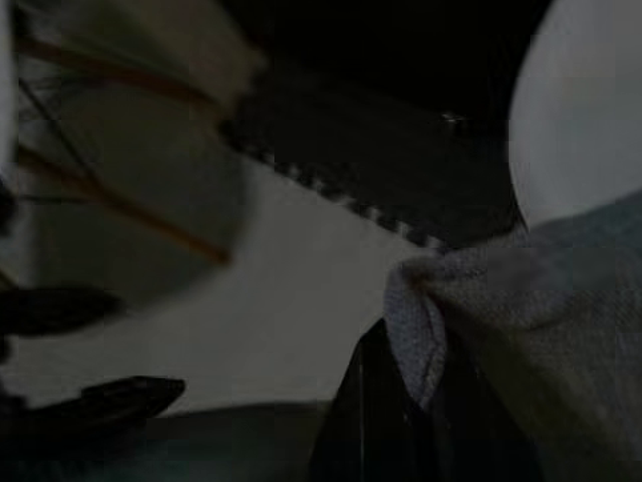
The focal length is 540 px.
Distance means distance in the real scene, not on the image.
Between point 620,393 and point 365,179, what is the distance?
80.7cm

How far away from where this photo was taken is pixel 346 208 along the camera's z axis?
39.36 inches

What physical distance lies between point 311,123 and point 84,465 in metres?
0.76

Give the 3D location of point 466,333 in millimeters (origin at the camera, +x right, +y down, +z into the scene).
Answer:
(26, 16, 94)

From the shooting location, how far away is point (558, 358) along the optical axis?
0.10 m

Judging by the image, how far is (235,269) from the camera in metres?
1.06

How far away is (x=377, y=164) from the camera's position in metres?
0.88

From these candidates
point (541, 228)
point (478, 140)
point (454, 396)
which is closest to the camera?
point (454, 396)

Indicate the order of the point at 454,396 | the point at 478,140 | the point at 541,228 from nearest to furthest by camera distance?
the point at 454,396 → the point at 541,228 → the point at 478,140

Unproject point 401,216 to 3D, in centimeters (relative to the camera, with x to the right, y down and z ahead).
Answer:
(13.1, -4.0, 86.5)

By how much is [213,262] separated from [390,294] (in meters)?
1.03

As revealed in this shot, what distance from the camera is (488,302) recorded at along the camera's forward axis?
94 mm

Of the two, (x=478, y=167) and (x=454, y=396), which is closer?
(x=454, y=396)

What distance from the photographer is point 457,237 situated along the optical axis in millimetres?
818

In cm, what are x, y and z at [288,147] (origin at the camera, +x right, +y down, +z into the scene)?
(-5.6, -16.5, 96.6)

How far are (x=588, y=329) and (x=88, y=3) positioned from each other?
96.2cm

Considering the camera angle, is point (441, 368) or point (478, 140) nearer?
point (441, 368)

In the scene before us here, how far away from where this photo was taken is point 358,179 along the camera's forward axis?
894 mm

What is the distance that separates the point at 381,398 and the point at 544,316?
1.49 inches

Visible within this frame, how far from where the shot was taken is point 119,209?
1.04 m

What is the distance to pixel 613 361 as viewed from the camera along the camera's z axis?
3.87 inches

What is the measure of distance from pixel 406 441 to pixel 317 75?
910mm

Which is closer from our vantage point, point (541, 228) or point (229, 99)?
point (541, 228)
